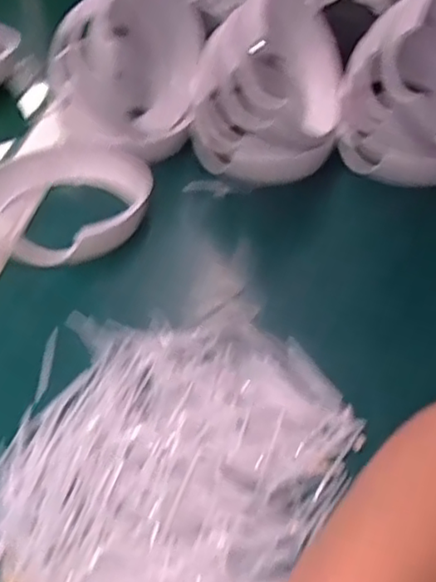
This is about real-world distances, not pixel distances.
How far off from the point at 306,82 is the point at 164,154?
13.4 cm

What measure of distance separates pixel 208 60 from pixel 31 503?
339 mm

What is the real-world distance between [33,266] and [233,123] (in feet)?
0.597

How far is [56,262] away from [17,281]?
0.094 ft

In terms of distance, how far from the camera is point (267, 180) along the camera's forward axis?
52.6 centimetres

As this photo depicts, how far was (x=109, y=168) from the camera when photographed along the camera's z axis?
0.510 m

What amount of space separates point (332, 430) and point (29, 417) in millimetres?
158

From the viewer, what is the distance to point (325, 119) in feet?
1.863

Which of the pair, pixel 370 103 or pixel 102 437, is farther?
pixel 370 103

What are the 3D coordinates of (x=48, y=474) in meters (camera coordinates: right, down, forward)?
(-0.081, 0.088, 0.320)

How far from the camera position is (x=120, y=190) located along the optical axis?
509 millimetres

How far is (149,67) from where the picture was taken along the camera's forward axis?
588 mm

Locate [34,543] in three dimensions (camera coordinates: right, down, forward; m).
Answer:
(-0.080, 0.110, 0.291)

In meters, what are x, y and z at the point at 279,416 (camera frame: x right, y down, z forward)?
(0.032, 0.065, 0.346)

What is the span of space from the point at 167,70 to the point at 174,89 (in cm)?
4.7

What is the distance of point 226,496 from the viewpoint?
31.0cm

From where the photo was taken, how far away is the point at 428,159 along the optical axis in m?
0.510

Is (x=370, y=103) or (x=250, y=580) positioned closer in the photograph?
(x=250, y=580)

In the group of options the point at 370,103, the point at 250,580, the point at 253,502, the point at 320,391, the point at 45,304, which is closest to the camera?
the point at 250,580

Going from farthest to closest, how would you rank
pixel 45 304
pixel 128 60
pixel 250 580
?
1. pixel 128 60
2. pixel 45 304
3. pixel 250 580

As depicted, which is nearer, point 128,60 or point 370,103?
point 370,103

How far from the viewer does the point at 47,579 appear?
0.915 feet

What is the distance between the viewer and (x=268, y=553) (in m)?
0.290
